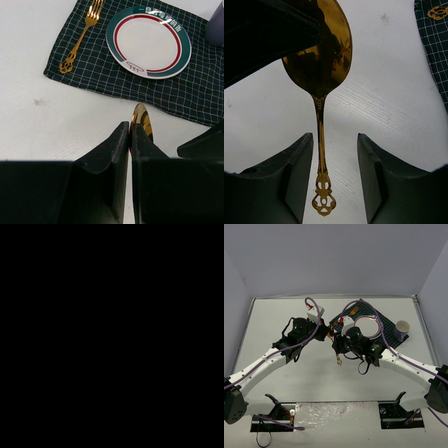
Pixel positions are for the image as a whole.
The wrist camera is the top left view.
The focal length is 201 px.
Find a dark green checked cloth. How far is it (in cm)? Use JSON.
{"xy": [192, 88], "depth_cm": 44.8}
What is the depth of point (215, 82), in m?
0.472
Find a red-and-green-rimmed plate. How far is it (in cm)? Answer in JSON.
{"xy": [148, 41], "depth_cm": 46.7}
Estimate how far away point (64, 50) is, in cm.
41.1
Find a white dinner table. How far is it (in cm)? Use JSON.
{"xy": [28, 111], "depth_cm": 35.2}
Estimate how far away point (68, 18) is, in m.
0.441
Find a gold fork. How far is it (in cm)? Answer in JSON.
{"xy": [82, 35], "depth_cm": 43.3}
